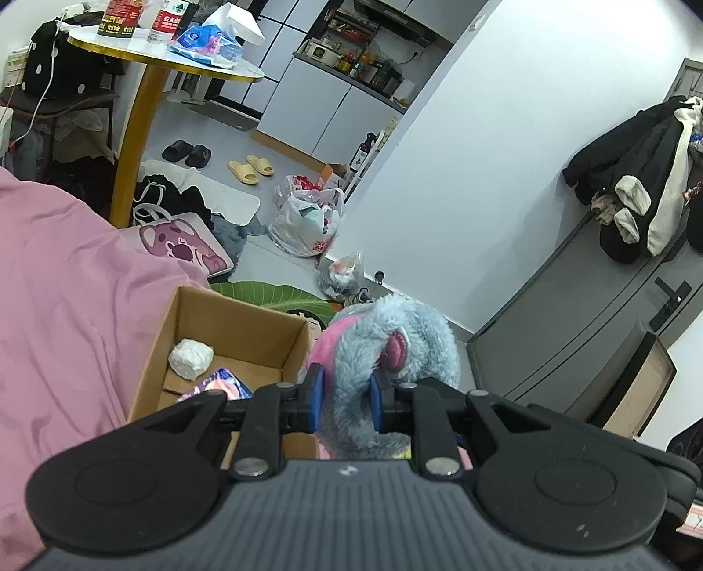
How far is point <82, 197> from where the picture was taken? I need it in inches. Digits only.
31.0

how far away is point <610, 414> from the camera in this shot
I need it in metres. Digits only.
0.538

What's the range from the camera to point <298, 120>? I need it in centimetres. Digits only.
214.2

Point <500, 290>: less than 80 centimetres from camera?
no

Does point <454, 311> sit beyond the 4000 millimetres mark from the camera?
no

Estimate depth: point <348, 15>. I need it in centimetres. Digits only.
191.2

